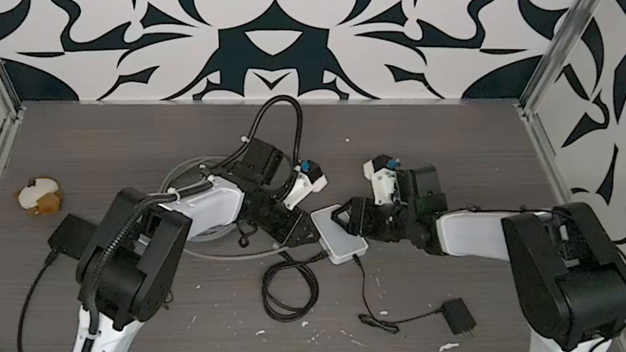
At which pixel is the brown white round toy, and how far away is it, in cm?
(42, 196), 104.0 cm
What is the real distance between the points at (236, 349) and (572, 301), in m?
0.522
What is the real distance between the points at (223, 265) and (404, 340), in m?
0.329
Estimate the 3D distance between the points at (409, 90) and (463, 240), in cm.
60.1
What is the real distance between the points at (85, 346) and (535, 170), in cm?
96.8
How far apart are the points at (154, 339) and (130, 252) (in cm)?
34.6
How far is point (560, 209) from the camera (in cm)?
58.9
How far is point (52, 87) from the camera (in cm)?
124.7
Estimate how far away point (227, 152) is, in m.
1.149
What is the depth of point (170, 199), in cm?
64.4
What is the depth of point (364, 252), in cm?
99.0
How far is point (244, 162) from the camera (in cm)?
88.0
